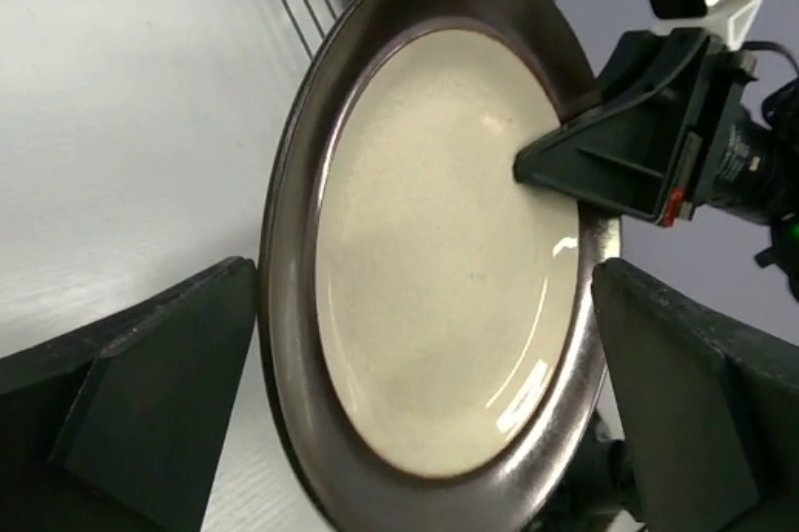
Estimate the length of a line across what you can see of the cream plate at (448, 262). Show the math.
Actual size ≈ 16.5 cm
Edge pixels: (439, 477), (453, 30)
Size in pixels = √((453 − 439)² + (477 − 30)²) = 447 px
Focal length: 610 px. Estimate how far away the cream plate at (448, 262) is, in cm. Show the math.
Distance from the camera = focal length × actual size ÷ size in pixels = 610 × 16.5 ÷ 447 = 22.5 cm
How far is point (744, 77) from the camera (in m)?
0.301
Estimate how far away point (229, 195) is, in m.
0.431
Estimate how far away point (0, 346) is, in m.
0.297
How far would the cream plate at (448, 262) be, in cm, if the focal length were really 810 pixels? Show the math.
Distance from the camera = focal length × actual size ÷ size in pixels = 810 × 16.5 ÷ 447 = 29.9 cm
